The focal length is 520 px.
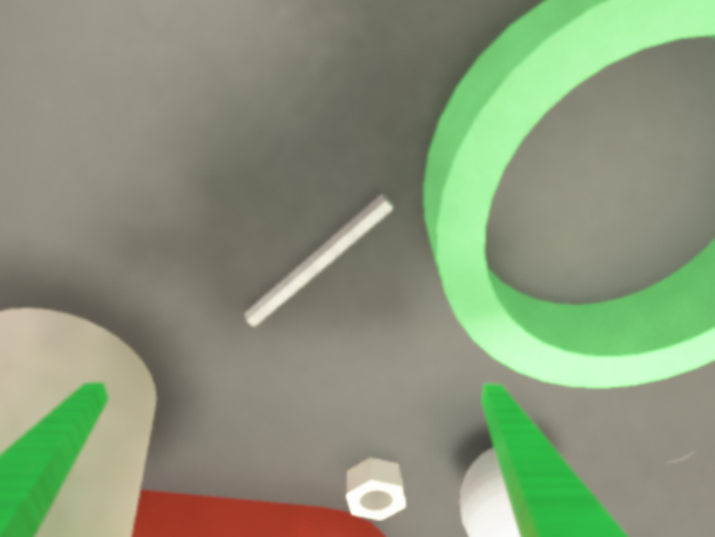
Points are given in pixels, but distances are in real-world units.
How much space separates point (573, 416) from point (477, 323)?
0.078 metres

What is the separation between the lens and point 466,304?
4.81 inches

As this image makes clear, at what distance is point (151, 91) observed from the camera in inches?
4.74

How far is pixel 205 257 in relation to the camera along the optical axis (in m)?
0.142

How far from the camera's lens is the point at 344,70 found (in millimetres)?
118

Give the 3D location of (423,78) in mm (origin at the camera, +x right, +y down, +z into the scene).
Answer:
(15, -43, 119)

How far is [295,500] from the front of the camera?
0.196 m

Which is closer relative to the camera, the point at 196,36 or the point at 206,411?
the point at 196,36

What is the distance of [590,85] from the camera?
4.74 inches

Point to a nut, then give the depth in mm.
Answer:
(375, 479), 177 mm

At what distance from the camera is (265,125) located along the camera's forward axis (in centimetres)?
12.5

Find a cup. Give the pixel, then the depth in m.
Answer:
(106,476), 0.121 m

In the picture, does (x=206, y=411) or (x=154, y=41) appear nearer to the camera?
(x=154, y=41)

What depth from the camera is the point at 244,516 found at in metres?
0.189

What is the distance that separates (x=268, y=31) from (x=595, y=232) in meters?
0.098

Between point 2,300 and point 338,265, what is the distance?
0.095 m

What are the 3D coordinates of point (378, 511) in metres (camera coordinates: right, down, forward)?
(0.008, 0.088, 0.184)

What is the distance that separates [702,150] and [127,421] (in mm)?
165
